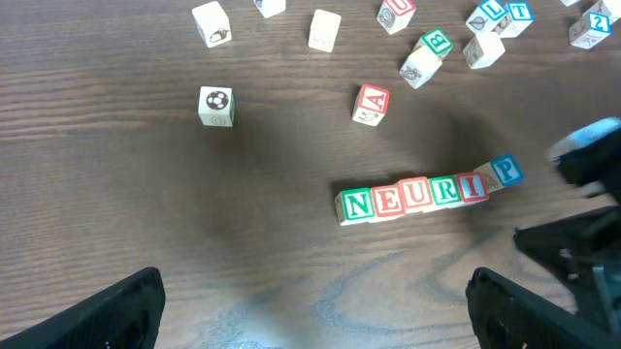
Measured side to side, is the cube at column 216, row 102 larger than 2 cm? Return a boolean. True
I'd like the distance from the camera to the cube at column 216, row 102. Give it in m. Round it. Roughly 0.31 m.
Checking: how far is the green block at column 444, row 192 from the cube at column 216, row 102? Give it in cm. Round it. Approximately 24 cm.
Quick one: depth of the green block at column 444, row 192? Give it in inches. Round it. Depth: 12 in.
